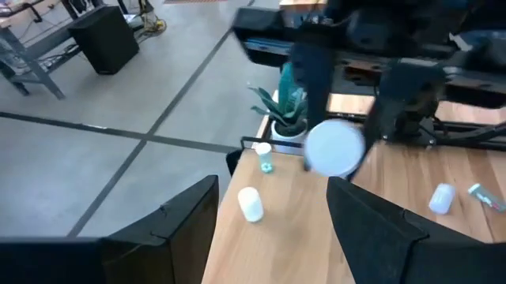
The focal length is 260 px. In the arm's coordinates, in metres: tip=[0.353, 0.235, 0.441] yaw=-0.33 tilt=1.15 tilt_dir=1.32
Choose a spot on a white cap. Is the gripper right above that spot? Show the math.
White cap: at (262, 148)
Where the gripper would land: below the image
Offset right in the image ≈ -0.038 m
Offset up in the image ≈ 0.259 m
Image right, in the arm's axes = (cos(yaw), sin(yaw)) = (cos(-0.33), sin(-0.33)) = (0.946, -0.324)
Image up, in the arm's axes = (-sin(yaw), cos(yaw)) = (0.324, 0.946)
Move = offset right · image right + offset up · image up = -0.038 · (0.946, -0.324) + 0.259 · (0.324, 0.946) = (0.048, 0.257) m
Target = tip + move = (0.353, 0.235) + (0.048, 0.257) = (0.401, 0.492) m
Distance to move = √(0.048² + 0.257²) = 0.261 m
Lined up (within 0.02 m)? 0.261 ≥ 0.02, so no
